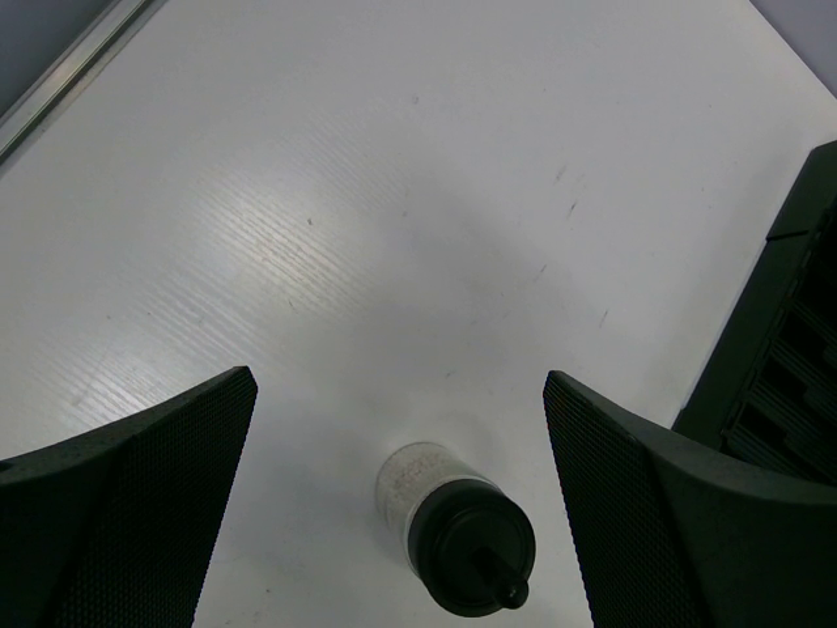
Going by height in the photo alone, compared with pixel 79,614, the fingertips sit higher.
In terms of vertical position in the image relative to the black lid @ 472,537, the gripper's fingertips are further up.
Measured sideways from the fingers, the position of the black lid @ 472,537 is 3.3cm right.
